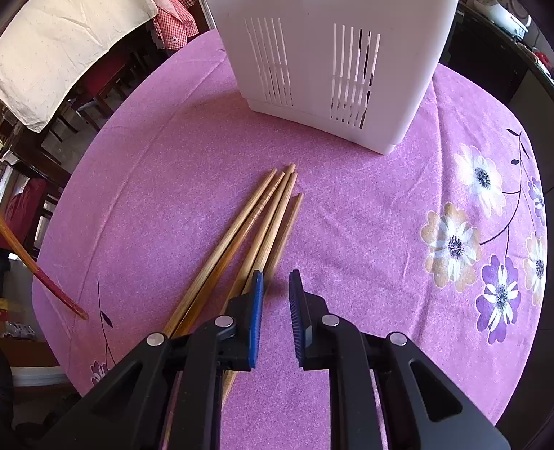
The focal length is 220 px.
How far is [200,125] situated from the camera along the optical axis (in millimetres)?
186

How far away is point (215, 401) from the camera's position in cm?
4.5

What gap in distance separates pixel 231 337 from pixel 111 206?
185 mm

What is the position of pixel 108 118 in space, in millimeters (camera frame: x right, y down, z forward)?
(-1501, -961, 1387)

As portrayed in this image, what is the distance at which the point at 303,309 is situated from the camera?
86 mm

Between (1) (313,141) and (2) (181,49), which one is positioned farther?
(2) (181,49)

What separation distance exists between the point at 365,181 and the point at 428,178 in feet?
0.181

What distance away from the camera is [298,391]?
0.109 meters

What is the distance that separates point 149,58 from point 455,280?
244.5cm

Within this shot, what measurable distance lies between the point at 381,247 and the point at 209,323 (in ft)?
0.360

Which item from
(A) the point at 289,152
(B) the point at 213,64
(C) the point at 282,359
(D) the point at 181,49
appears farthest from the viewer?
(D) the point at 181,49

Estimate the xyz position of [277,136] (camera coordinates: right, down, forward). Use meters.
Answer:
(0.001, -0.071, 0.169)

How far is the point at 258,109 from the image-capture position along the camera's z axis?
0.575ft

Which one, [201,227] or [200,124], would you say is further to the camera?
[200,124]

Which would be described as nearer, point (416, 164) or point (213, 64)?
point (416, 164)

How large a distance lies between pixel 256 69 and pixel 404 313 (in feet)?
0.624

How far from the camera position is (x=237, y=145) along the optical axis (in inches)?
6.73

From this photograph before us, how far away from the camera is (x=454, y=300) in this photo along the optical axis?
0.363 ft

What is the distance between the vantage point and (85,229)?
17.1 centimetres

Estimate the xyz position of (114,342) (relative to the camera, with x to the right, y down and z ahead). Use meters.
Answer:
(-0.137, 0.100, 0.130)

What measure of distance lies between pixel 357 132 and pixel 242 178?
91 millimetres

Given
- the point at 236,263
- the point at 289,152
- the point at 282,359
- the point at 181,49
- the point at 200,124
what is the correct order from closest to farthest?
the point at 282,359
the point at 236,263
the point at 289,152
the point at 200,124
the point at 181,49

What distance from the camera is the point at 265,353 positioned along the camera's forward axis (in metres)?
0.120
